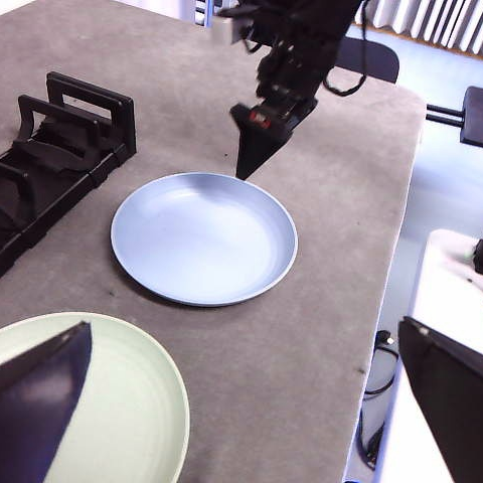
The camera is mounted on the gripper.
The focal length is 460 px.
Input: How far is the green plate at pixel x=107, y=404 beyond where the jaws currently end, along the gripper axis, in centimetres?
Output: Around 19.9 centimetres.
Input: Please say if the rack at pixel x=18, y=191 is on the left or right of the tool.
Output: Left.
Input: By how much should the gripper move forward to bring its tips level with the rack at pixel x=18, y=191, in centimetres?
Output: Around 34.4 centimetres.
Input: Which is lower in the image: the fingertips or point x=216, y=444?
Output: Point x=216, y=444.
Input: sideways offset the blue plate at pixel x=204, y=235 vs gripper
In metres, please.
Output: Left: 0.048 metres.
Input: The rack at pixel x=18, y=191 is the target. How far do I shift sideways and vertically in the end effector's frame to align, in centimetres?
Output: Left: 22.9 centimetres; down: 4.3 centimetres.
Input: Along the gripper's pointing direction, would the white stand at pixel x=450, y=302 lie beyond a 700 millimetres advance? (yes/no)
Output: No.
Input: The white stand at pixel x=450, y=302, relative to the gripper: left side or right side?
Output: Right.
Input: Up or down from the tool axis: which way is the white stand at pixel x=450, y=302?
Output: Down.
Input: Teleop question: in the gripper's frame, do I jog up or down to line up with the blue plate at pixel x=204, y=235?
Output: Down.
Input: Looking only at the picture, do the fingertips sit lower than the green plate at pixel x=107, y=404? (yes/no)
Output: No.
